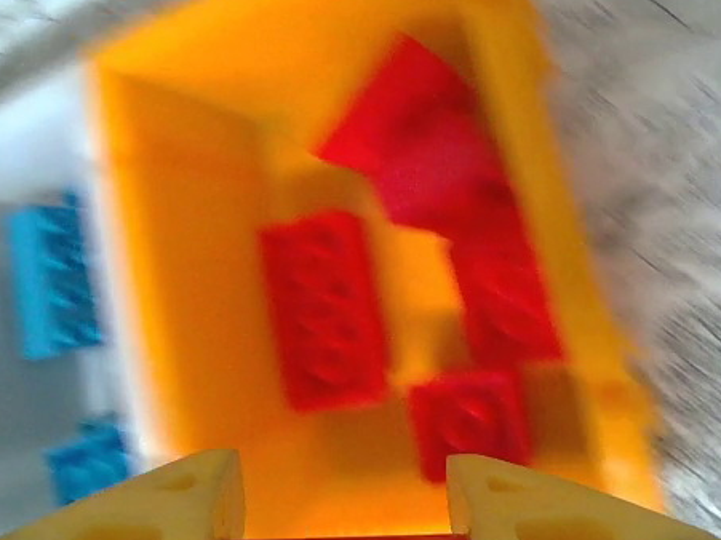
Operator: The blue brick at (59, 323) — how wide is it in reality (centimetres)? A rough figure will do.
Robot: 3 cm
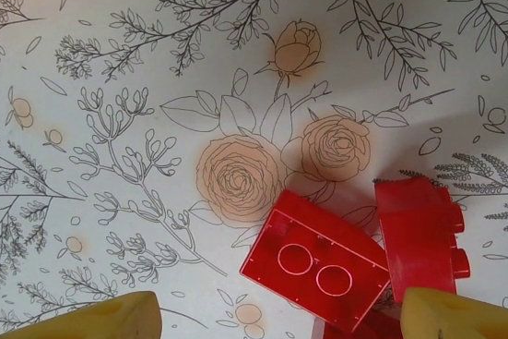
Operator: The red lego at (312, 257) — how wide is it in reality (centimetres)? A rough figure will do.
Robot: 5 cm
